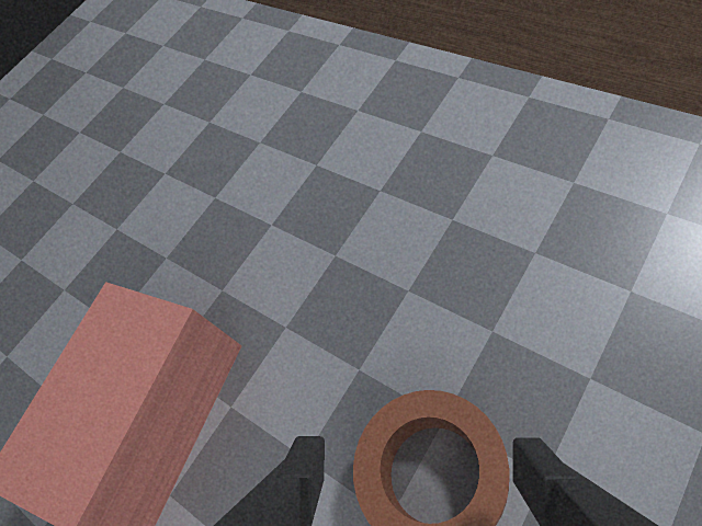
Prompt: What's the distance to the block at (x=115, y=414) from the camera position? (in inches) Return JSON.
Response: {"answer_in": 7.1}

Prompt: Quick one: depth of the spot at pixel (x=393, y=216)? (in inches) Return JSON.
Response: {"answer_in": 9.4}

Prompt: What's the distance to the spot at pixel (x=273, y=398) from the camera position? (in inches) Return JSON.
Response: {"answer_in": 8.4}

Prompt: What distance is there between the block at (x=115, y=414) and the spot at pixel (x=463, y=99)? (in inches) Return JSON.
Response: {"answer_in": 8.1}

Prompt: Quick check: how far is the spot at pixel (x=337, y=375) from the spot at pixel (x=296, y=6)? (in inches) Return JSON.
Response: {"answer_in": 64.6}

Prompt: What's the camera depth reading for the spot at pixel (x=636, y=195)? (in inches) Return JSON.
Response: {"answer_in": 8.4}

